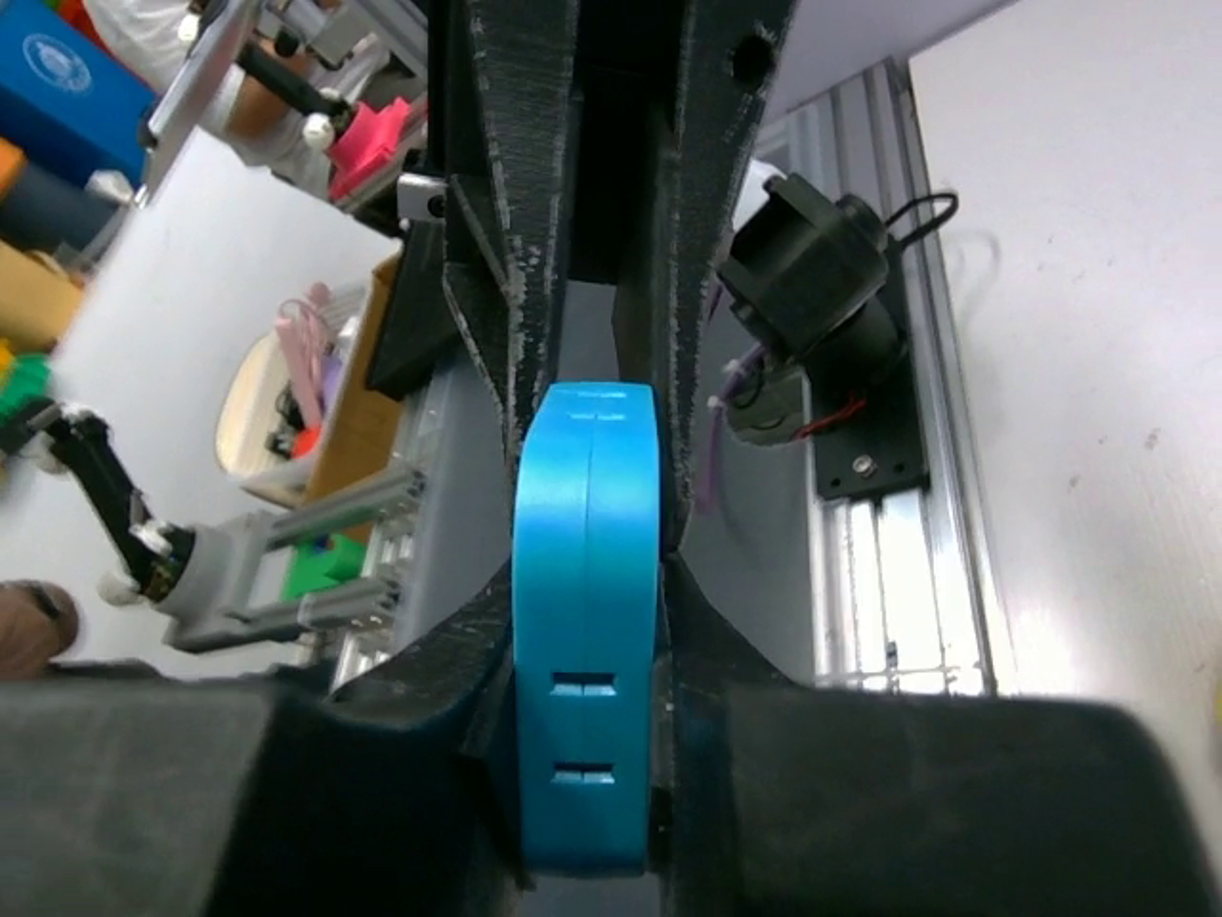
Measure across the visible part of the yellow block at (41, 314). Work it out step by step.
True span ≈ 23.8 cm
Edges: (41, 264), (41, 350)
Span in the image = 350 − 264 = 86 px
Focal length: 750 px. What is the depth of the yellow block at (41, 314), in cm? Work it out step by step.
Depth = focal length × true span / span in the image = 750 × 23.8 / 86 = 207.6 cm
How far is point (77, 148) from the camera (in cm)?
210.8
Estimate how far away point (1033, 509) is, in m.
0.398
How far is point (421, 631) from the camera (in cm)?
67.0
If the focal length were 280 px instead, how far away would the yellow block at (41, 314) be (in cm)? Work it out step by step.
Depth = focal length × true span / span in the image = 280 × 23.8 / 86 = 77.5 cm
